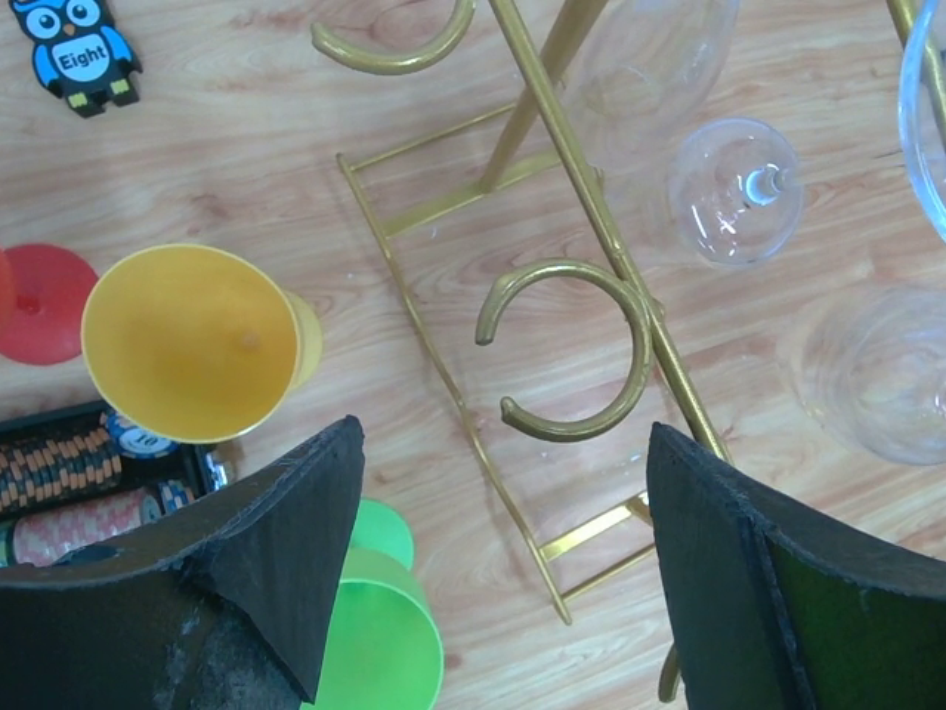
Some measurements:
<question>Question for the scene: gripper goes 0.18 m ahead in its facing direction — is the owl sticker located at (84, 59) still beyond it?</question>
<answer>Yes</answer>
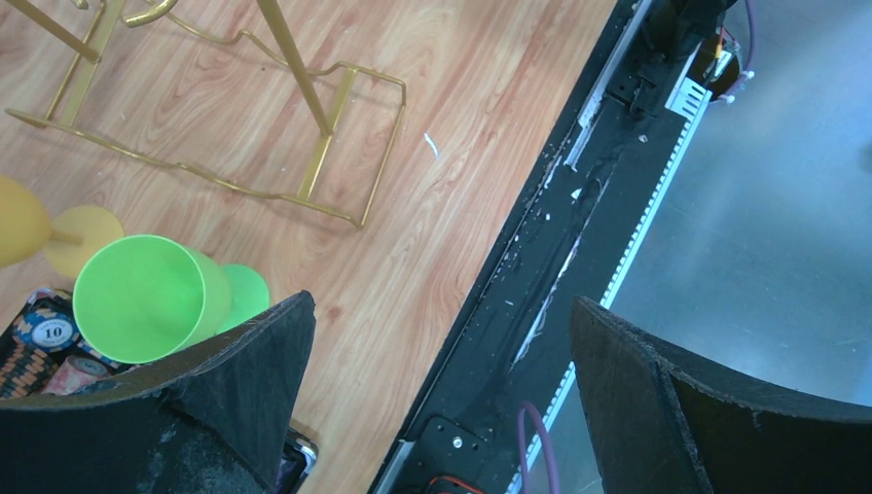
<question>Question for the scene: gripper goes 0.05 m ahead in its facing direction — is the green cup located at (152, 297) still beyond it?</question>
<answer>Yes</answer>
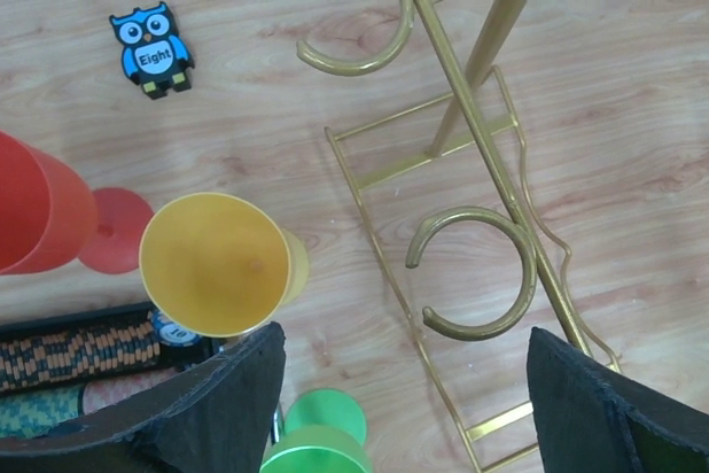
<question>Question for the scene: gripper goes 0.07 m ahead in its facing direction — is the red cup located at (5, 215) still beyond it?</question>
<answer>Yes</answer>
